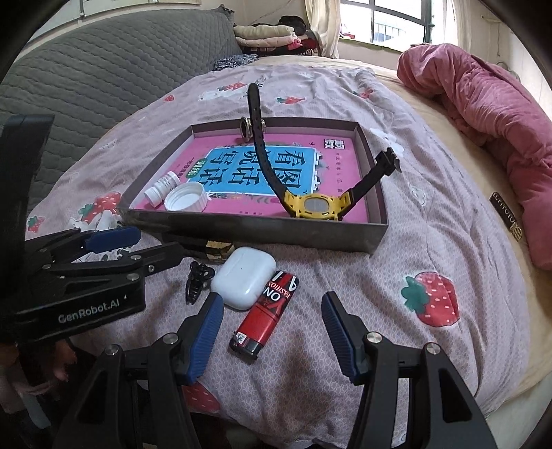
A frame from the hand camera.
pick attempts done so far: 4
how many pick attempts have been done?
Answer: 4 attempts
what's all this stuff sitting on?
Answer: It's on a bed with a pale, fruit-print sheet.
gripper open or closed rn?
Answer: Open
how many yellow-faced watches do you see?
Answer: Just one
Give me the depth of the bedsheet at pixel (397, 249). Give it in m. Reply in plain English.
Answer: Maybe 0.181 m.
